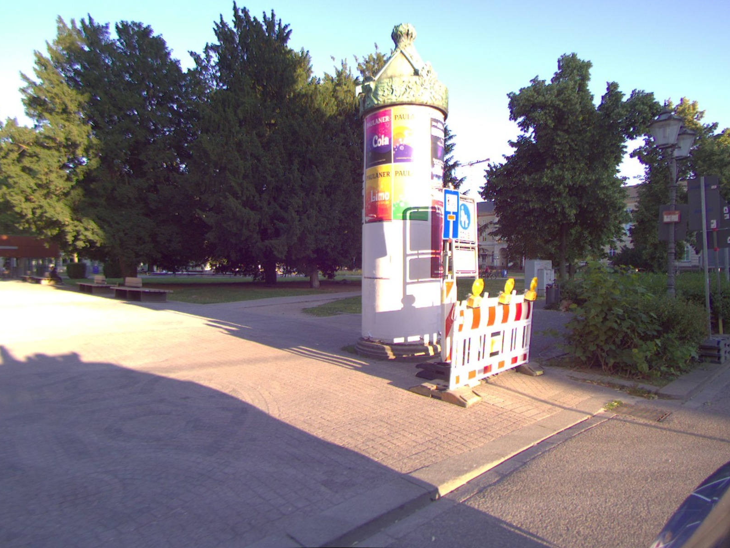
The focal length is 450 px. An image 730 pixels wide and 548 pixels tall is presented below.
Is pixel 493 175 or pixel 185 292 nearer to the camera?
pixel 185 292

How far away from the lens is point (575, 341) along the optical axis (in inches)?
292

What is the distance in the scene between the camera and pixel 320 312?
12.9 m

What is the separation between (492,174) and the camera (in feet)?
90.8

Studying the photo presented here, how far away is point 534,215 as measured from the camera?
79.2 feet

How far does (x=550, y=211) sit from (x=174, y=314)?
19.7m

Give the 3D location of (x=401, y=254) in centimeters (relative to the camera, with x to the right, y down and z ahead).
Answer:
(56, -30, 707)

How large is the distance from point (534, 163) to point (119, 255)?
26221 millimetres

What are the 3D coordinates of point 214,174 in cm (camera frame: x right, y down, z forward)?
(-787, -497, 2315)

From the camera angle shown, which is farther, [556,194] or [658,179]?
[658,179]

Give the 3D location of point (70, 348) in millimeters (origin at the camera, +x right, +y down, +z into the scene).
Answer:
(-4587, 1116, 6840)

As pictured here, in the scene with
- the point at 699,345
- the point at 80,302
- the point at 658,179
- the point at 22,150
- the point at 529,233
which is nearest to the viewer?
the point at 699,345

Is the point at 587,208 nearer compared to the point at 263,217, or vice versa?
the point at 263,217

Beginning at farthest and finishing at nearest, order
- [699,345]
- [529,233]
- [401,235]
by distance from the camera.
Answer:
1. [529,233]
2. [699,345]
3. [401,235]

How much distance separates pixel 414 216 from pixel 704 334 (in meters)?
5.00

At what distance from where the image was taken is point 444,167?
7.41 meters

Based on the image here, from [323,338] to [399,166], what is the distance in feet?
11.0

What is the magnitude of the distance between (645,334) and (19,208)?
2788 centimetres

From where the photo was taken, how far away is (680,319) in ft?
22.8

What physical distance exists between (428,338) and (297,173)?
14.9m

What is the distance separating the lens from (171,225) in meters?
25.3

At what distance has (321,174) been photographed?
20400mm

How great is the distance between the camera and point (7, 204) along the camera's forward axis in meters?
26.6
